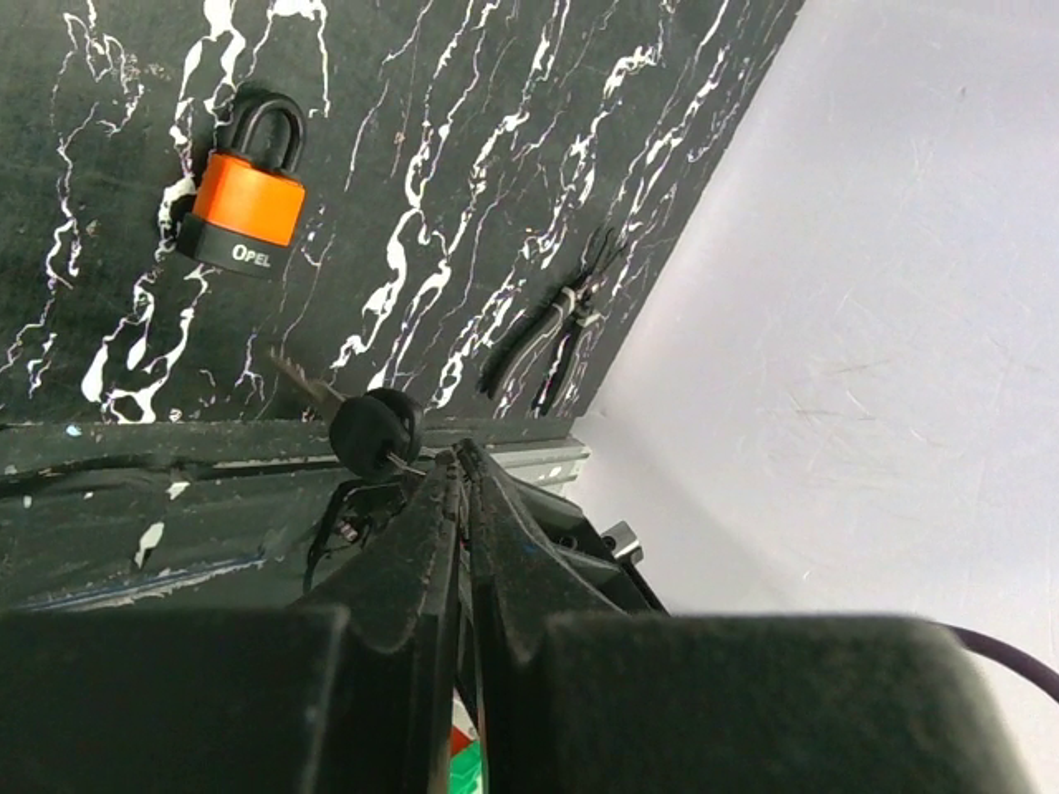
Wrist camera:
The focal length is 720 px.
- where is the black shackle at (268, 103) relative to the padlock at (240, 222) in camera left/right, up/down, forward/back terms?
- right 1.2 centimetres, up 4.5 centimetres and back 0.5 centimetres
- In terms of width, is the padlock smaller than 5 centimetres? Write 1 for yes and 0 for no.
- 1
